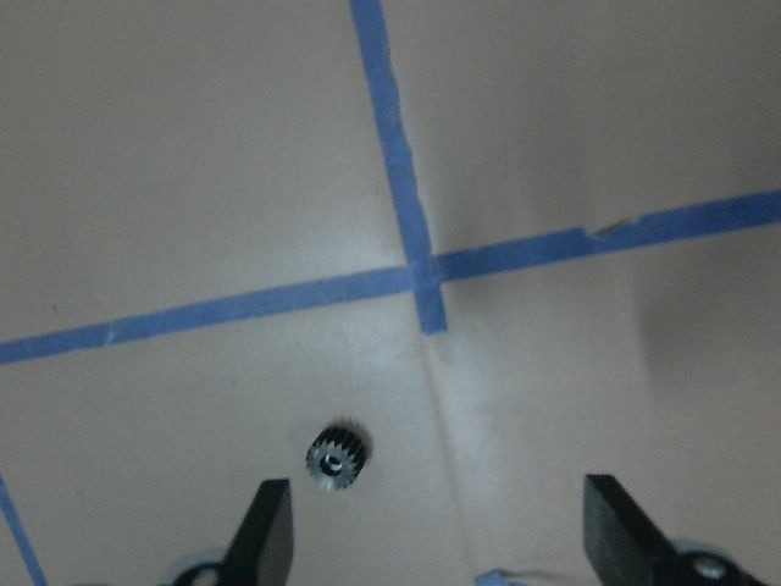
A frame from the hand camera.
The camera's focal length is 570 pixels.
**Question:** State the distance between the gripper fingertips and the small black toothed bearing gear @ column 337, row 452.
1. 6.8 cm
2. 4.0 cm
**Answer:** 1

